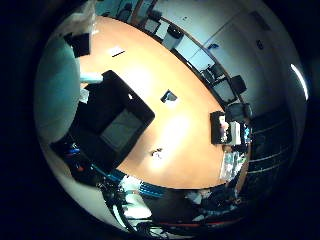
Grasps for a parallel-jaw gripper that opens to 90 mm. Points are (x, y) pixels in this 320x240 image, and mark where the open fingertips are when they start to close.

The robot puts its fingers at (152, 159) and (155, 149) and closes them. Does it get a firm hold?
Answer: Yes

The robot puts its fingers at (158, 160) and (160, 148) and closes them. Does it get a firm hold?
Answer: Yes

